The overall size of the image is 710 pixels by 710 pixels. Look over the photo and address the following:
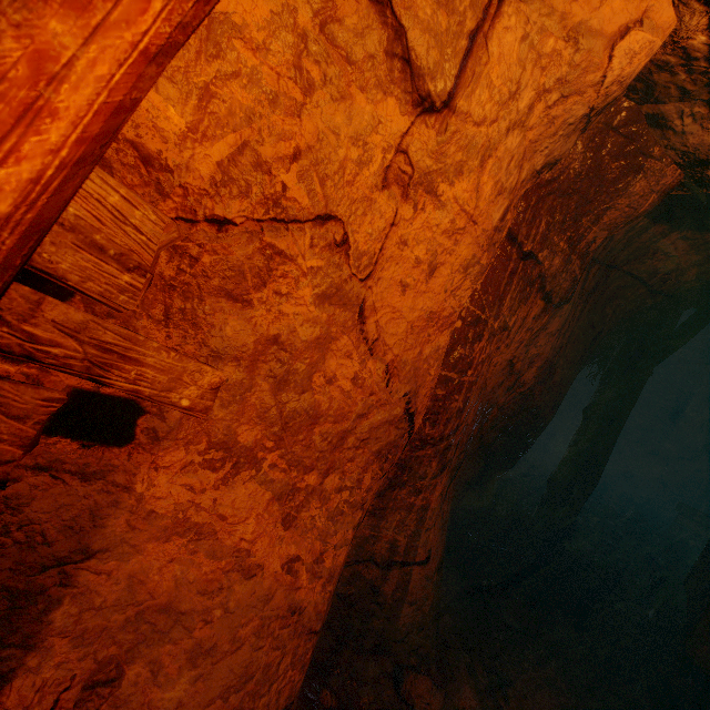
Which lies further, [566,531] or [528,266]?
[566,531]

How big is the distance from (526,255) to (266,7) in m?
2.15

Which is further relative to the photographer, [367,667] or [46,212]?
[367,667]

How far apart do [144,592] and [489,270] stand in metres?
2.66

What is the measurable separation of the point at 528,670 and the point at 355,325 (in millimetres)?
3803

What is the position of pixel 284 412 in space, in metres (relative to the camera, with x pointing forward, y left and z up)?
(1.84, 0.37, -0.30)

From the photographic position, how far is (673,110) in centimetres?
222

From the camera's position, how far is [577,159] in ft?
7.88

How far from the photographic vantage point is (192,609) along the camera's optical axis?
169 cm

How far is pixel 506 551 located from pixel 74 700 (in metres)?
4.98

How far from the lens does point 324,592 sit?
209 centimetres

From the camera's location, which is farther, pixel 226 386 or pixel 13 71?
pixel 226 386

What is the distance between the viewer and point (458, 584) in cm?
401

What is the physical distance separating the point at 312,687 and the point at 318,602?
3.11ft

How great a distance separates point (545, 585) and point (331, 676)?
3.03 m

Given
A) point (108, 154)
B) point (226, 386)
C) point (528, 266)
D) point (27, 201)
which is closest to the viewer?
point (27, 201)

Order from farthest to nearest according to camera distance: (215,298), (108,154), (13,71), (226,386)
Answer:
(226,386) → (215,298) → (108,154) → (13,71)

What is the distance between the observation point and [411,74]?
149 centimetres

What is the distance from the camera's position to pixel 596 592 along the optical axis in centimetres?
466

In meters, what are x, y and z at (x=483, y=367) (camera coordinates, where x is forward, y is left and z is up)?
(2.79, -1.01, -0.10)

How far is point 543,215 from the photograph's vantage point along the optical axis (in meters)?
2.56

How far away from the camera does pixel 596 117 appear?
2.24m

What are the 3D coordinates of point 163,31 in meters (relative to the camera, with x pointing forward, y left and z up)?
(0.53, 0.28, 0.48)
